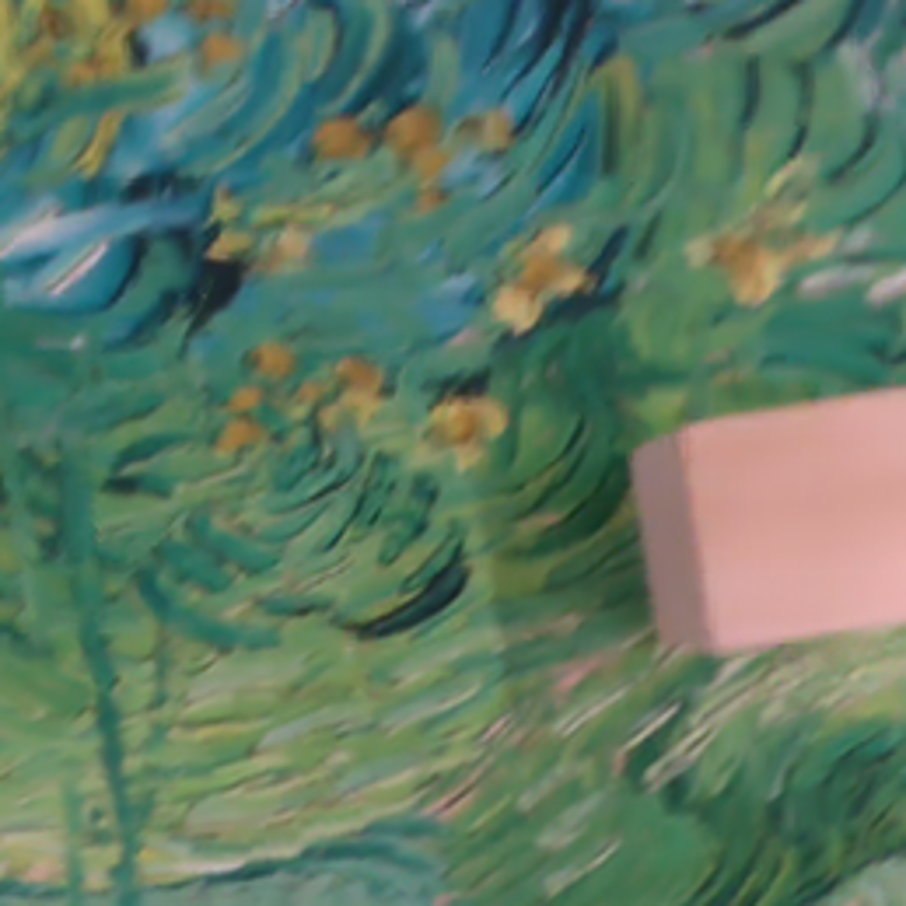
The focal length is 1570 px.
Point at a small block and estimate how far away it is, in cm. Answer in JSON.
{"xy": [785, 494], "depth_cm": 40.4}
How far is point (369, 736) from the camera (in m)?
0.46
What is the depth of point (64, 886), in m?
0.46
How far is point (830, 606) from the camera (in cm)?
40.5
